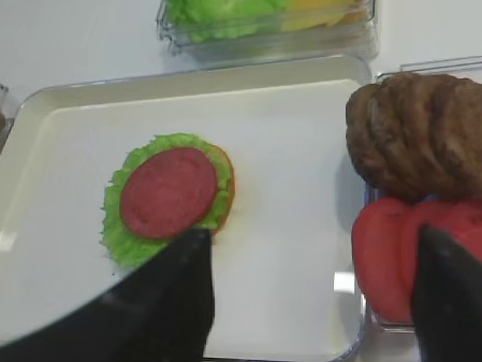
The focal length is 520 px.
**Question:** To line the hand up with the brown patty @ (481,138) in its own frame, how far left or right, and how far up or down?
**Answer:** right: 11.4 cm and down: 4.8 cm

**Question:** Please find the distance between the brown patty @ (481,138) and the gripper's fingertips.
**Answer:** 25.9 cm

